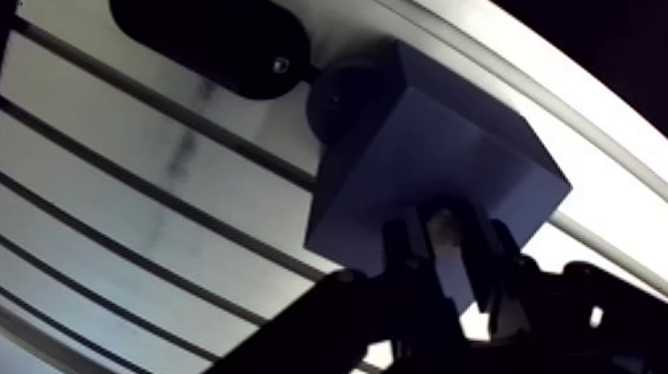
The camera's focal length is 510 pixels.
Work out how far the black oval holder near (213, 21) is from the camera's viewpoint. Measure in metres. 0.214 metres from the camera.
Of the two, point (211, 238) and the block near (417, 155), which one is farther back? Point (211, 238), it's more distant.
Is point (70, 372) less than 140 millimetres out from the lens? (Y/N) N
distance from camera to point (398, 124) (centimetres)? The camera is 16.7 centimetres from point (398, 124).
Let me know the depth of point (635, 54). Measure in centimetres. 22.0 centimetres, roughly.
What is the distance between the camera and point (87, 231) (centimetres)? Point (87, 231) sits about 28.8 centimetres away.
